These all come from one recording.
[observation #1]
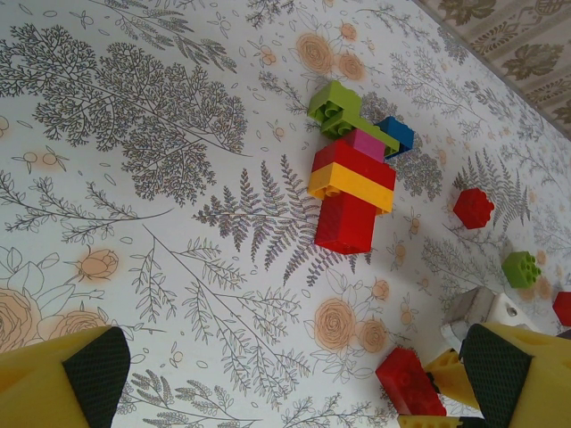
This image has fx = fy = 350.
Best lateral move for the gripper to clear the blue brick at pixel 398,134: left.
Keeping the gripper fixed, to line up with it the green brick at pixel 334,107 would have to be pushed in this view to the left.
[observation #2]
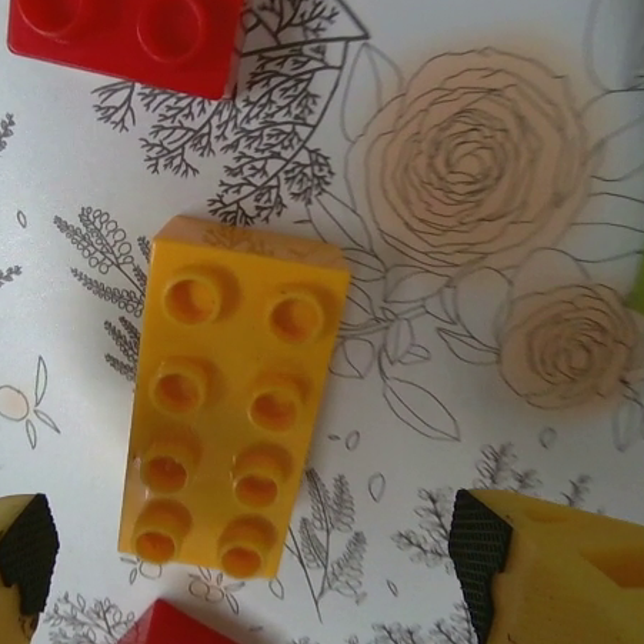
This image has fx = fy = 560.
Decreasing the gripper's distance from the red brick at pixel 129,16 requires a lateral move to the left.
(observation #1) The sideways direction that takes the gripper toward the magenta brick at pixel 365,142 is right.
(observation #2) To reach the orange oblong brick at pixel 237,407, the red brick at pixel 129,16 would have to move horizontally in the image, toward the right.
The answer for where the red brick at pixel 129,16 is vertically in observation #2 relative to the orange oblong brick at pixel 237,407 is up.
